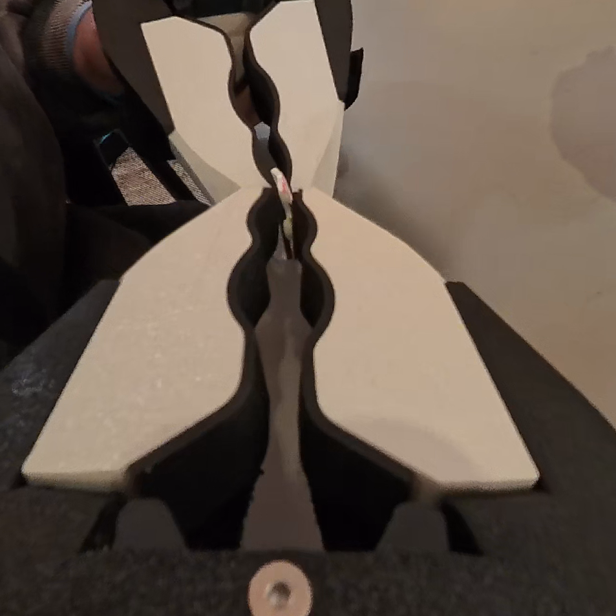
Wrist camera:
[request] Estimate depth: the spot at pixel <465, 129>. (in centimeters) Leave out the unit.
[reply] 24.3
[request] Which one is deeper in the image, the spot at pixel <600, 382> or the spot at pixel <67, 487>?
[reply] spot at pixel <600, 382>
[request] Distance of the spot at pixel <127, 422> from the lens? (in centimeters) Leave out the unit.
[reply] 7.1
[request] Which one is closer up, the spot at pixel <220, 347> or the spot at pixel <585, 2>?
[reply] spot at pixel <220, 347>
[request] What depth does the camera see the spot at pixel <484, 49> at? (in centimeters) Leave out the unit.
[reply] 26.5
